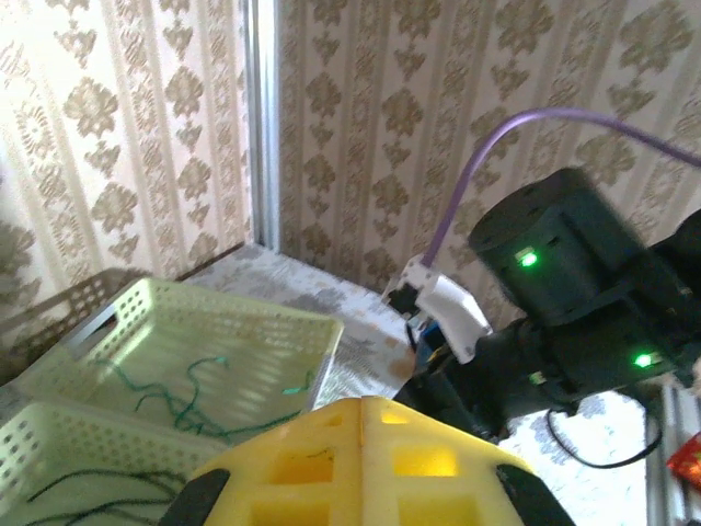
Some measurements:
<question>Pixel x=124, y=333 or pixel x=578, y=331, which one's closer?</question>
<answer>It's pixel x=578, y=331.</answer>
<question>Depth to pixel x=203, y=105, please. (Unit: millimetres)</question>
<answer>Depth: 660 millimeters.</answer>
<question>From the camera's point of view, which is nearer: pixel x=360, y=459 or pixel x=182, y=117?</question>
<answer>Pixel x=360, y=459.</answer>
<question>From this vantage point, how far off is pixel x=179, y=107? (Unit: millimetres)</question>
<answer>Close to 622 millimeters.</answer>
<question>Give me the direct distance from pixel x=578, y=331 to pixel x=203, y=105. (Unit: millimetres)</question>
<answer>Estimated: 624 millimeters.</answer>
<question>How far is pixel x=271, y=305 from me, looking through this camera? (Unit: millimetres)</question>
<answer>556 millimeters from the camera.</answer>
